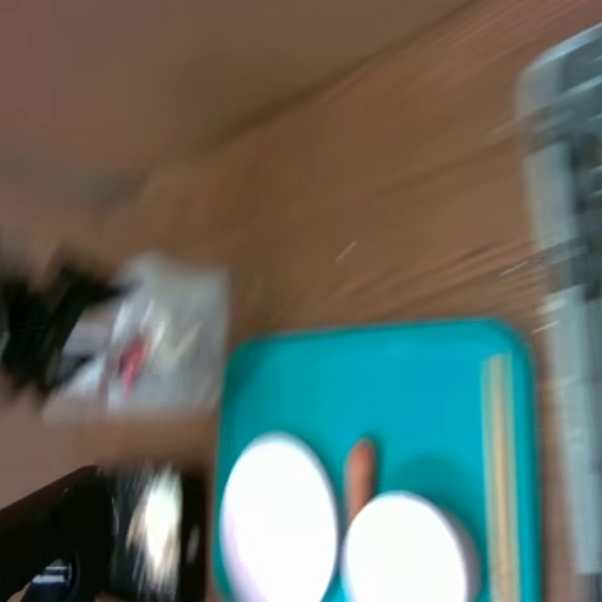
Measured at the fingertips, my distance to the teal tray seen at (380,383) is 44.9 centimetres.
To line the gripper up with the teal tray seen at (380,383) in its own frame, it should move 0.8 centimetres right and 23.0 centimetres down.
